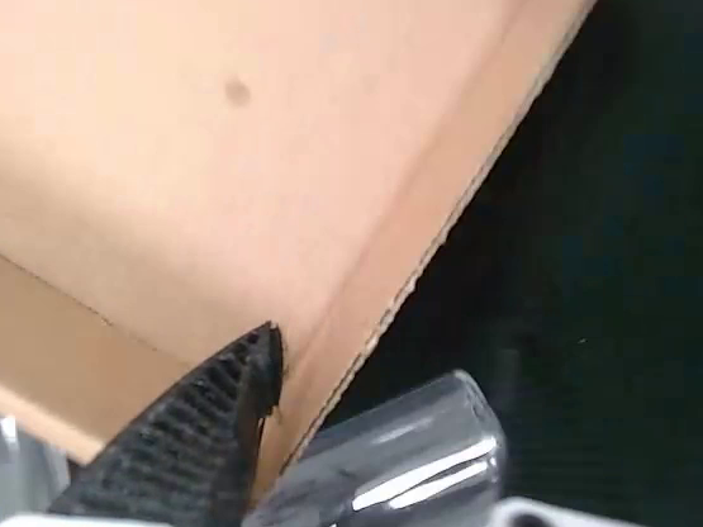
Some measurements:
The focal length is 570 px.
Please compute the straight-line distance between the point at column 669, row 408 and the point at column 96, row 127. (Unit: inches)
around 6.8 inches

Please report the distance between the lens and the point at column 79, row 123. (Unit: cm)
around 15.0 centimeters

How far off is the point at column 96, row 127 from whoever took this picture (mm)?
around 150 millimeters

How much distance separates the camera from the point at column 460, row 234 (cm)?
around 15.6 centimeters

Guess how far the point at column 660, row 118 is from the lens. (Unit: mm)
around 155 millimeters

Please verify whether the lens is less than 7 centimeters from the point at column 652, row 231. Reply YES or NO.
NO

